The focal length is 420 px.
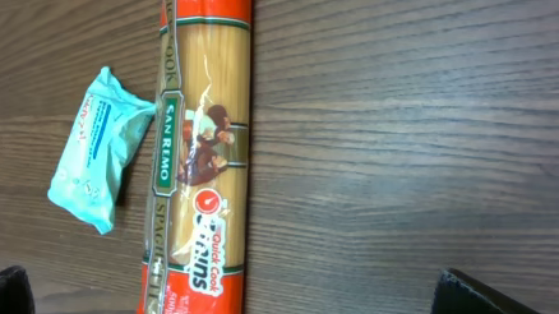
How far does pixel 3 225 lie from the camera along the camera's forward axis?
16.14 inches

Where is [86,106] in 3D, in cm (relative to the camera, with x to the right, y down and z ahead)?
(-17.2, -4.5, 34.9)

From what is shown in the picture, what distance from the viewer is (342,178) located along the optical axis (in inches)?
11.97

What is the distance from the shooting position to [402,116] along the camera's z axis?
0.961 feet

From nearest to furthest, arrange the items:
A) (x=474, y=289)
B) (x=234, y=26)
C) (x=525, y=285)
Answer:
(x=474, y=289) → (x=525, y=285) → (x=234, y=26)

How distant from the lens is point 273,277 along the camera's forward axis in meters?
0.317

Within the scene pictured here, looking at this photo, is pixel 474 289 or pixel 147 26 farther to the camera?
pixel 147 26

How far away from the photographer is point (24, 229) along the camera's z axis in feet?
1.315

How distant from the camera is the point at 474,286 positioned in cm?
8.8

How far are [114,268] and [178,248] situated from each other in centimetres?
10.7

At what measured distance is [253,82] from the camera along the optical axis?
12.90 inches

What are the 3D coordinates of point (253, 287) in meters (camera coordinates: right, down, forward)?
(-0.021, 0.100, 0.322)

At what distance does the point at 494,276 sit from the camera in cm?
27.4

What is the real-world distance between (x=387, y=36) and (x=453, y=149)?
89mm

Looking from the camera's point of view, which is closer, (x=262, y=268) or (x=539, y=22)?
(x=539, y=22)

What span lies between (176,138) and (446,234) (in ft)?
0.634

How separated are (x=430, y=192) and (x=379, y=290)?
7.5cm

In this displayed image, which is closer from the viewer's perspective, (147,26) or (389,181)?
(389,181)

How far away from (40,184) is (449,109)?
0.376m

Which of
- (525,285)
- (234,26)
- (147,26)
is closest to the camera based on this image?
(525,285)

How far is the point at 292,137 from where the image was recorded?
316 mm

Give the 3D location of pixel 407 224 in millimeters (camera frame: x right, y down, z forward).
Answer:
(84, 44, 290)

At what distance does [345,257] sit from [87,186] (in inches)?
8.81
